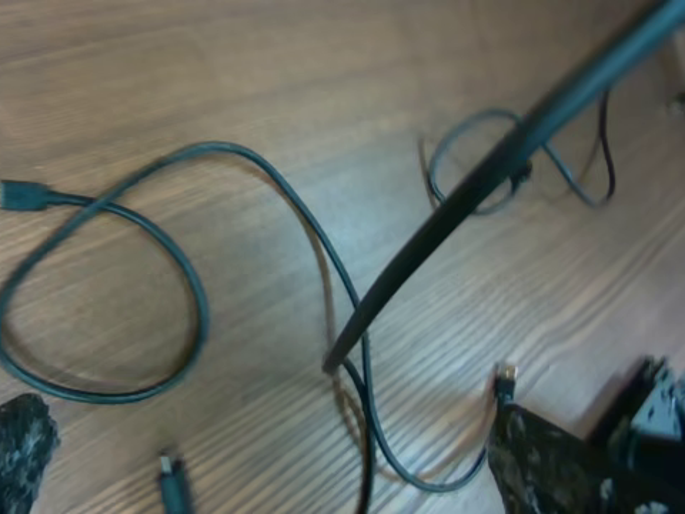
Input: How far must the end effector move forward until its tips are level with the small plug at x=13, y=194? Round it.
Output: 15 centimeters
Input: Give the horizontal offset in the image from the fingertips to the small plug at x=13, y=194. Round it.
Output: 13 centimeters left
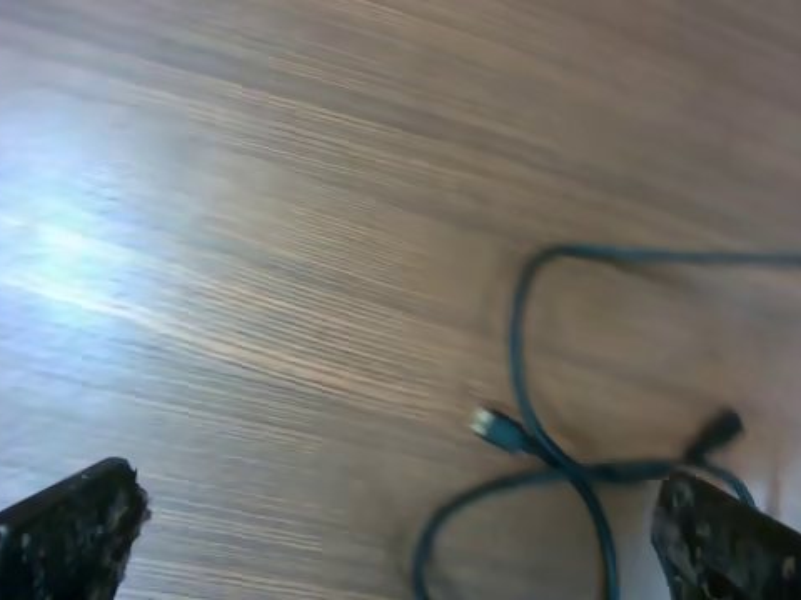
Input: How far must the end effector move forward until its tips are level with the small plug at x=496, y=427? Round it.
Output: 15 centimeters
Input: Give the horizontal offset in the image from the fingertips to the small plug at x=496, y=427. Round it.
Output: 5 centimeters right
